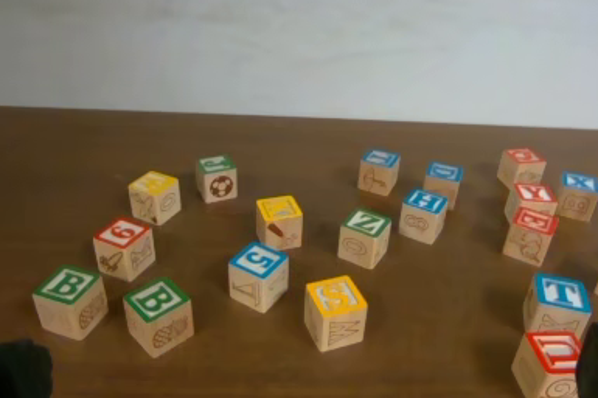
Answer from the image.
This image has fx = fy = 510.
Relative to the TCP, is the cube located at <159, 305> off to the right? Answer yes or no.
no
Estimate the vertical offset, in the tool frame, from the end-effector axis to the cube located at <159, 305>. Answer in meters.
down by 0.123 metres
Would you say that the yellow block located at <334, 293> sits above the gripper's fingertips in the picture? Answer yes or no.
yes
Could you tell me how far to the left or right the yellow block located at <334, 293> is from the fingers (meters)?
right by 0.022 metres
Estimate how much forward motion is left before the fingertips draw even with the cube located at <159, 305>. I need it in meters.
about 0.165 metres
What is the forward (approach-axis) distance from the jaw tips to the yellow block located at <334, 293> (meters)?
about 0.180 metres
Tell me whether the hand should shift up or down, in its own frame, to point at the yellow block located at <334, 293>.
down
